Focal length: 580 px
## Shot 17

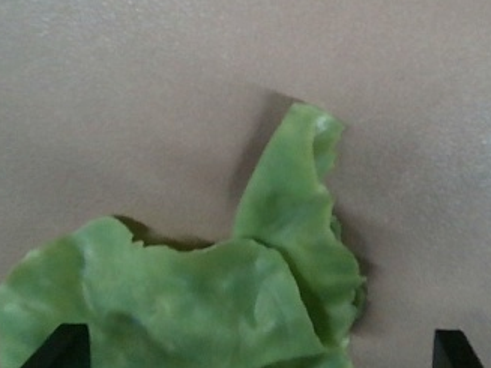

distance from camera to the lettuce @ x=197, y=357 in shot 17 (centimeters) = 16.3
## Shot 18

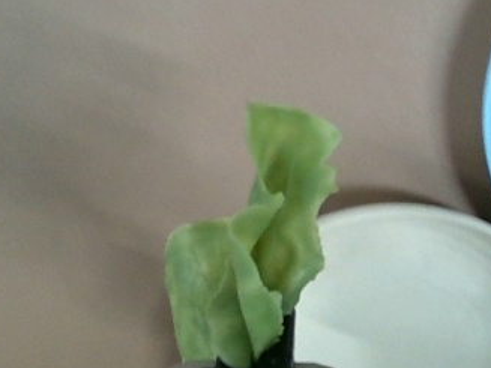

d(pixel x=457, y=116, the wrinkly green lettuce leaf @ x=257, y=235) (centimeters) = 16.5
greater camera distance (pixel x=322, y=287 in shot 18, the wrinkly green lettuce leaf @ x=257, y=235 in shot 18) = pixel x=322, y=287 in shot 18
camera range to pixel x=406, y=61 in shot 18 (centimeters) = 26.1
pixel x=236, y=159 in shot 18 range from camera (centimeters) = 27.7
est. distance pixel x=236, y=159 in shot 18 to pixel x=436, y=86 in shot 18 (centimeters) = 10.0
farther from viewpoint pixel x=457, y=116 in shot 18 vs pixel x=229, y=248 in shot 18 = pixel x=457, y=116 in shot 18
